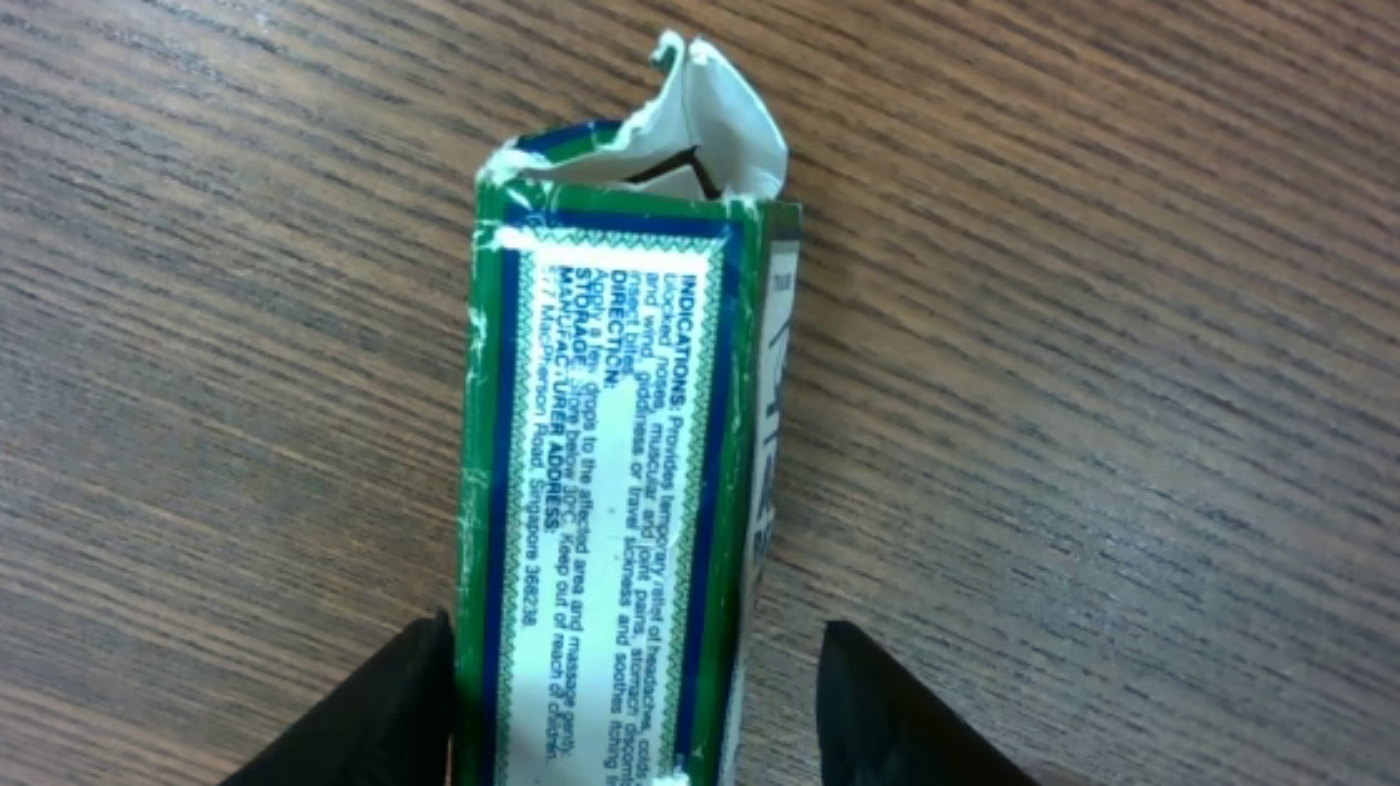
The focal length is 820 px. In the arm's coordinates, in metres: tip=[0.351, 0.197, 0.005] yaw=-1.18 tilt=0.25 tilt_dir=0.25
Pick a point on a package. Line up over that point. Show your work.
Package: at (634, 246)
Where the gripper would land: (633, 659)
Gap right in the picture ≈ 0.000 m
Gap up in the picture ≈ 0.049 m
Picture right, in the arm's axes = (cos(yaw), sin(yaw)) = (cos(-1.18), sin(-1.18)) = (0.381, -0.925)
Picture up, in the arm's axes = (-sin(yaw), cos(yaw)) = (0.925, 0.381)
Move = gap right × picture right + gap up × picture up = 0.000 × (0.381, -0.925) + 0.049 × (0.925, 0.381) = (0.045, 0.019) m
Goal = tip + move = (0.351, 0.197) + (0.045, 0.019) = (0.396, 0.216) m
Length of the move = √(0.045² + 0.019²) = 0.049 m
Lined up before the move (within 0.02 m)? 0.049 ≥ 0.02, so no
